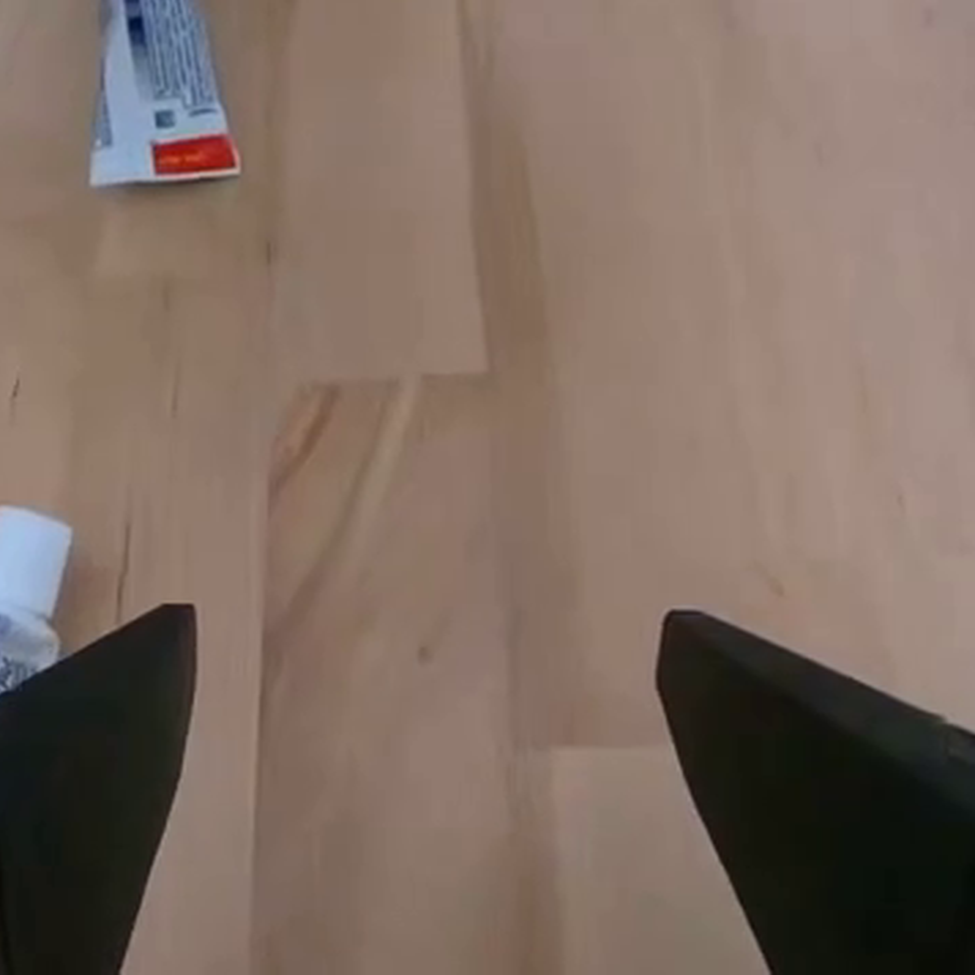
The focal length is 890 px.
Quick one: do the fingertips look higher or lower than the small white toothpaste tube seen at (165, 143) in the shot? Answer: lower
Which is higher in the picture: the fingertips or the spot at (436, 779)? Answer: the fingertips
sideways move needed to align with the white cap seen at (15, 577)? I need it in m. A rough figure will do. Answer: left by 0.07 meters
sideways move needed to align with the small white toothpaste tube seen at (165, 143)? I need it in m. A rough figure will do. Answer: left by 0.06 meters
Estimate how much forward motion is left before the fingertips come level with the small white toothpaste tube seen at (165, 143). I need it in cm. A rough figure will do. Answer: 14 centimeters
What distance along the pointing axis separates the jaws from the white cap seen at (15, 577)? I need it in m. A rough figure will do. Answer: 0.05 meters
